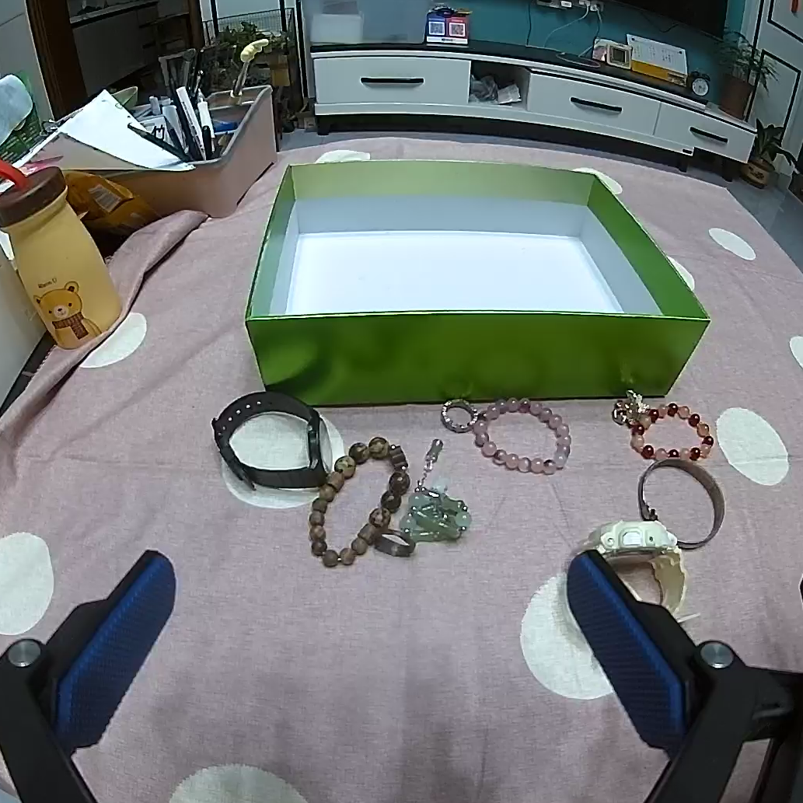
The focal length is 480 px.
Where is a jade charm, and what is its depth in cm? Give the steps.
Pixel: (431, 518)
Opposite edges: (415, 486), (466, 506)
Span in the image = √((466 - 415)² + (506 - 486)²) = 55 px
Actual span ≈ 2.8 cm
Depth = focal length · actual span / span in the image = 480 · 2.8 / 55 = 24.4 cm
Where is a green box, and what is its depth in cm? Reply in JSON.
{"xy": [401, 280], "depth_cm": 36.7}
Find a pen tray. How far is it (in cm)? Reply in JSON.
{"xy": [211, 188], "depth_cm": 42.3}
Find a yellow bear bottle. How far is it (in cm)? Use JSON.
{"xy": [60, 266], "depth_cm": 28.7}
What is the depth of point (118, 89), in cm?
236.6
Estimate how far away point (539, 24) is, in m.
1.45
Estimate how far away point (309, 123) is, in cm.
171.8
